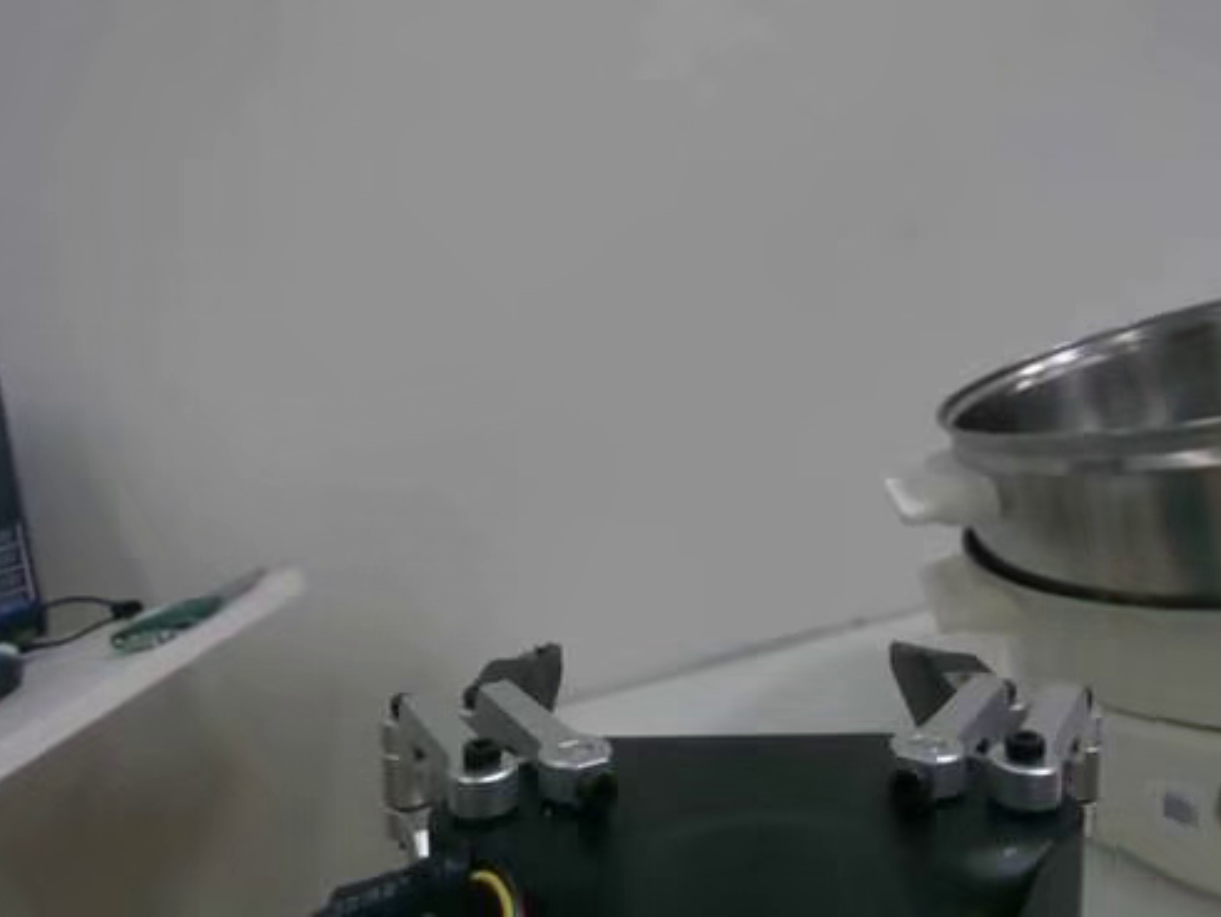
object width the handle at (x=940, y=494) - 4.5 centimetres.
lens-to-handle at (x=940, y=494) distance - 38.8 centimetres.
